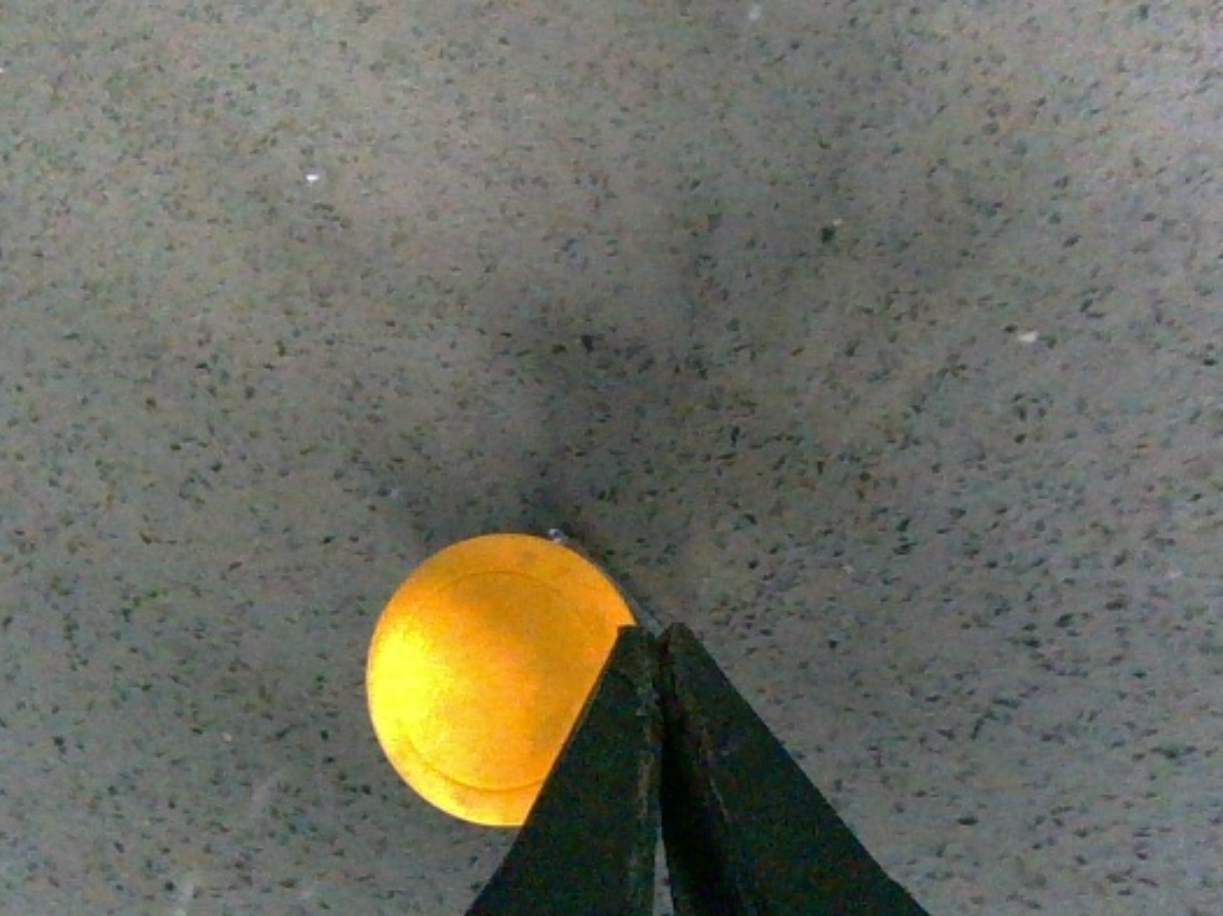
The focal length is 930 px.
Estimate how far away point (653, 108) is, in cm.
20.5
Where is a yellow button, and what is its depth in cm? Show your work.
Pixel: (495, 637)
Edge pixels: (413, 788), (549, 541)
Apparent size = sqrt((549 - 413)**2 + (788 - 541)**2) = 282 px
Real size ~ 3.7 cm
Distance = focal length * real size / apparent size = 930 * 3.7 / 282 = 12.2 cm
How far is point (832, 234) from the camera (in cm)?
19.6
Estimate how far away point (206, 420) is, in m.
0.211
